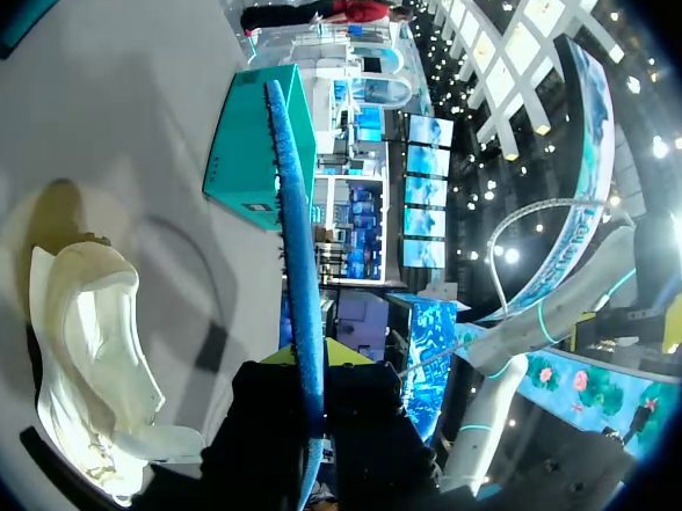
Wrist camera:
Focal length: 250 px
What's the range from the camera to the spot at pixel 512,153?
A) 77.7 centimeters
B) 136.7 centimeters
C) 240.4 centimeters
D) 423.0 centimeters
D) 423.0 centimeters
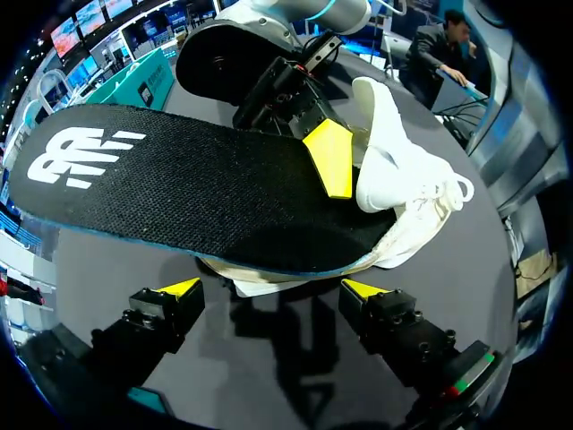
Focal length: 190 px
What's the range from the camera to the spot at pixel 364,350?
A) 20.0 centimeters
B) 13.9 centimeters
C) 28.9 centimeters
B) 13.9 centimeters
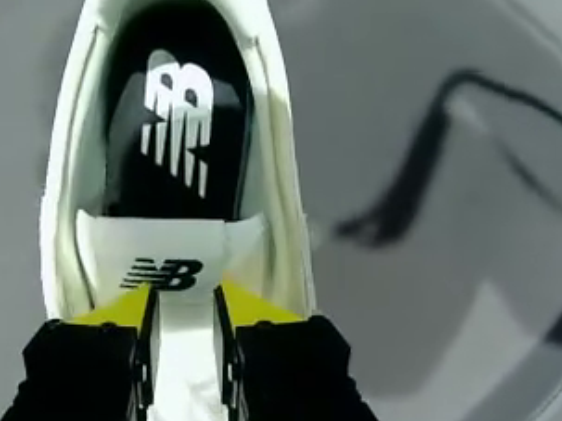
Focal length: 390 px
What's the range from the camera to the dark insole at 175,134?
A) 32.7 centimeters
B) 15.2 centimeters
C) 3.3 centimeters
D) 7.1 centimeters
B) 15.2 centimeters
